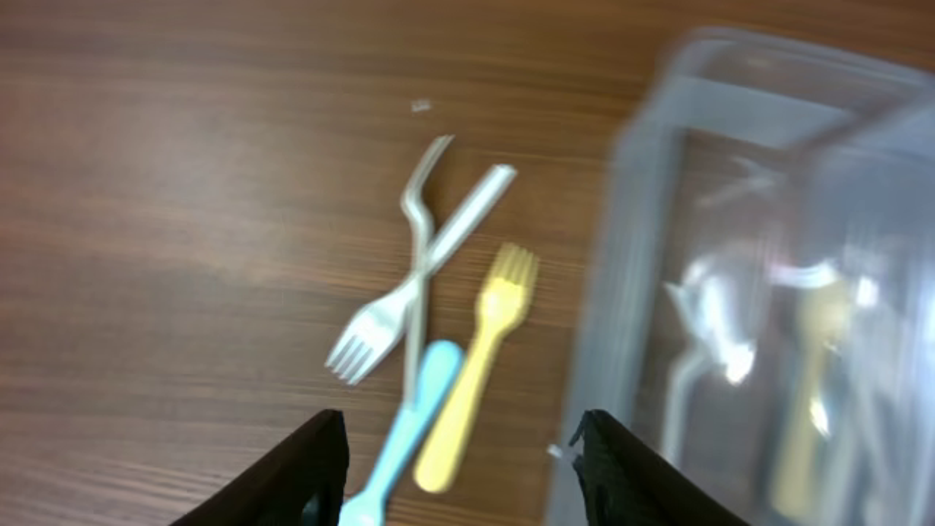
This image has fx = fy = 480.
(1) Fingertips: closer than 5 inches to the white plastic fork seen at (371, 335)?
A) Yes
B) No
Solution: B
(2) Is the yellow fork seen at (504, 297) leftward or rightward of the gripper?
A) right
B) left
Solution: A
(3) How far forward is the blue utensil, measured from the fingertips along where the gripper points?
A) 6 inches
B) 12 inches
C) 24 inches
D) 3 inches
Solution: A
